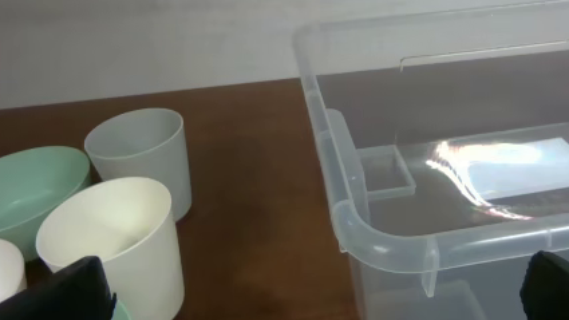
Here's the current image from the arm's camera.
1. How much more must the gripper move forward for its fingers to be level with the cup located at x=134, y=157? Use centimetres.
20.5 centimetres
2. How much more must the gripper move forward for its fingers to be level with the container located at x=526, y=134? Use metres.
0.327 metres
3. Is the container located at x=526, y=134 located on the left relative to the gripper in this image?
No
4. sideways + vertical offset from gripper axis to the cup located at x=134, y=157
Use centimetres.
Left by 13.8 centimetres, then down by 9.0 centimetres
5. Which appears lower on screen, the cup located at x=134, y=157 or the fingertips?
The fingertips
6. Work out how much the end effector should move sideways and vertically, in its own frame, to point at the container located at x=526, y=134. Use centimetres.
Right by 21.1 centimetres, then down by 13.4 centimetres
